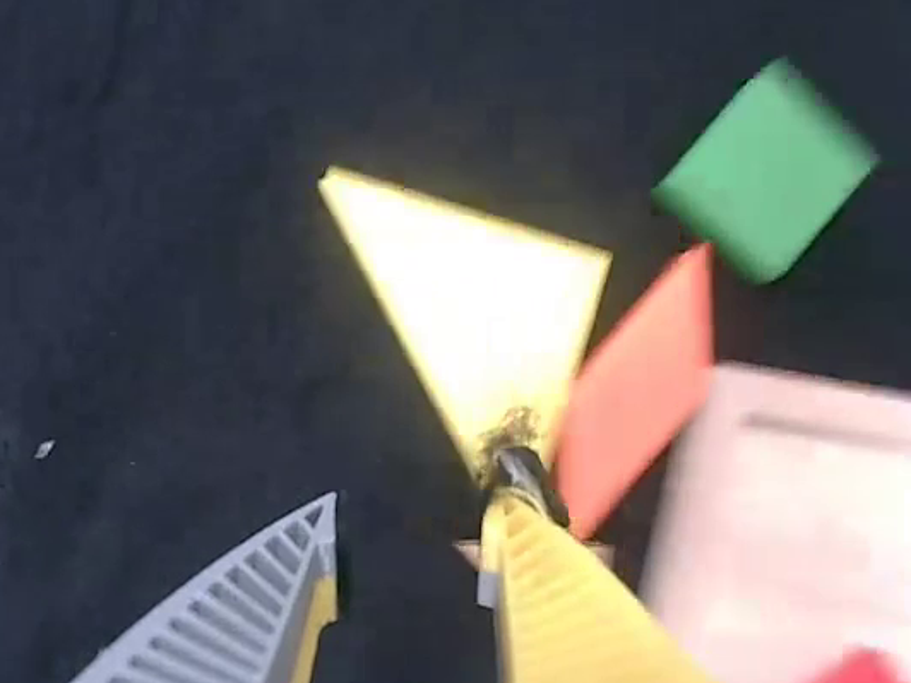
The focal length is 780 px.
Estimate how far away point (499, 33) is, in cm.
18.1
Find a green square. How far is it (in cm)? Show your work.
Location: (768, 175)
Edge pixels: (713, 124), (827, 222)
Span in the image = √((827 − 713)² + (222 − 124)²) = 150 px
True span ≈ 3.6 cm
Depth = focal length × true span / span in the image = 780 × 3.6 / 150 = 18.7 cm
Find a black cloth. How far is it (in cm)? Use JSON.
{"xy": [108, 271], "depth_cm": 17.8}
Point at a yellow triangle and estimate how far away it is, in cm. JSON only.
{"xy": [490, 300], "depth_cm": 17.8}
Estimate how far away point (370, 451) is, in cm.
18.5
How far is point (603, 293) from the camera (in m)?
0.186
